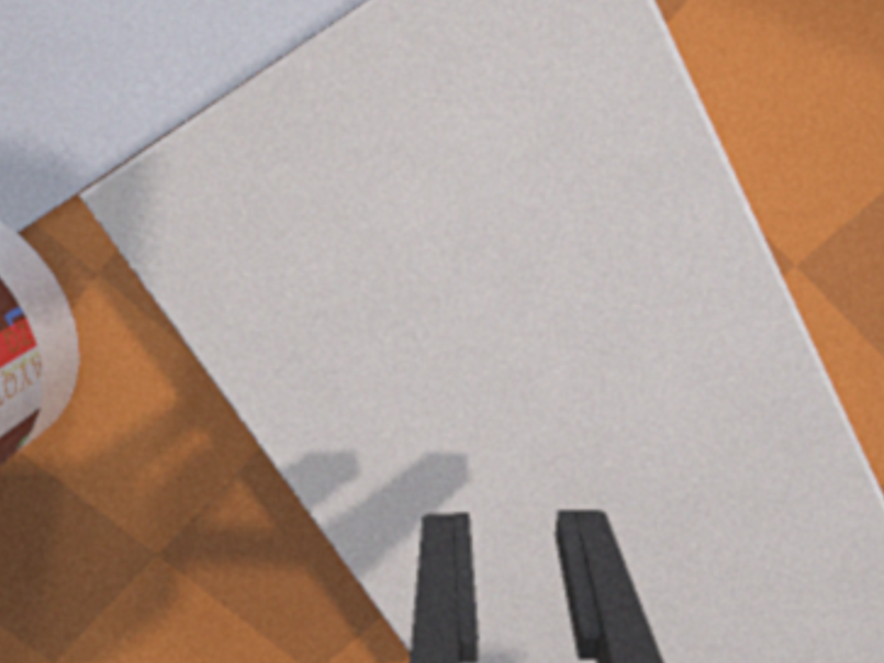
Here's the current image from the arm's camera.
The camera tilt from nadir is 21 deg.
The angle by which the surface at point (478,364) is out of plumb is 90 deg.
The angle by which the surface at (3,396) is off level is 90 deg.
